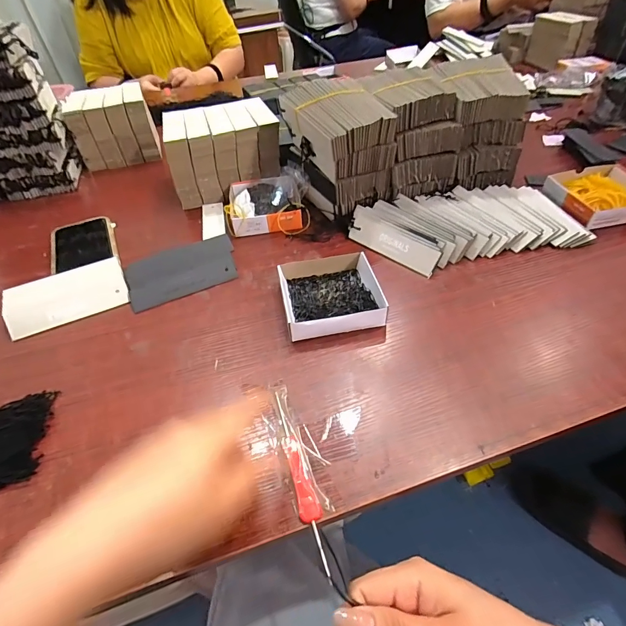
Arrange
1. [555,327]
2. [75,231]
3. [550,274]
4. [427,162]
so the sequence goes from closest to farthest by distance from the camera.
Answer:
[555,327] → [550,274] → [427,162] → [75,231]

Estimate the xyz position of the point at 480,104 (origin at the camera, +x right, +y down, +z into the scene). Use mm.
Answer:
(215, -268, 475)

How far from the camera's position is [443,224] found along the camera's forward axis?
1.568 ft

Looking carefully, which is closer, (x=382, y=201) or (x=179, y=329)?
(x=179, y=329)

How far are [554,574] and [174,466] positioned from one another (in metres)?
1.03

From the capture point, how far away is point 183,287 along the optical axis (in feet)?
1.49

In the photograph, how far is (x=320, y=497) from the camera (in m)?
0.28

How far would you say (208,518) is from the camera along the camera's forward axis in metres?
0.19

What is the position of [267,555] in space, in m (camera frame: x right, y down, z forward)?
(-0.043, 0.232, 0.354)

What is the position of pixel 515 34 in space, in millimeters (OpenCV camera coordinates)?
(563, -776, 1029)

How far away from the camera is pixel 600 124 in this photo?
28.20 inches

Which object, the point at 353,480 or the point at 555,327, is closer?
the point at 353,480

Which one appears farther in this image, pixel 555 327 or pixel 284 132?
pixel 284 132

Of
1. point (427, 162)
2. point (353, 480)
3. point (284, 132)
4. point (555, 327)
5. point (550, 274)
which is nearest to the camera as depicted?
point (353, 480)

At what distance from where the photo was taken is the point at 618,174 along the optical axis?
0.54 m

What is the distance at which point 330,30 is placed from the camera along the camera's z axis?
6.479ft

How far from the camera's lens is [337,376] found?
353 mm

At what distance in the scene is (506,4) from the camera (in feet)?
3.69

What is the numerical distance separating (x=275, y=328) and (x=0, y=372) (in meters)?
0.29

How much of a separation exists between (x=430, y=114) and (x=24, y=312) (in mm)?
544

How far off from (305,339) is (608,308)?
318 mm

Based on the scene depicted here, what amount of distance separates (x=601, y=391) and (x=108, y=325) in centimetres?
49.7

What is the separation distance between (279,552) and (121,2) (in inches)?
58.16
